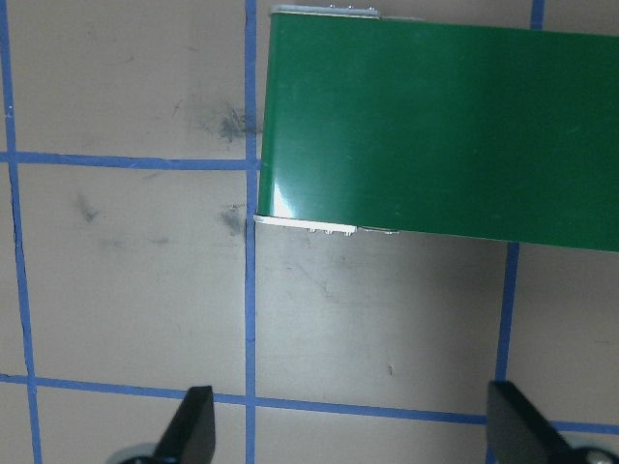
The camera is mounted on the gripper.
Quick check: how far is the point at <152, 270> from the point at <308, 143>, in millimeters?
215 millimeters
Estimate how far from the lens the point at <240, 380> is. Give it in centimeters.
45.2 centimeters
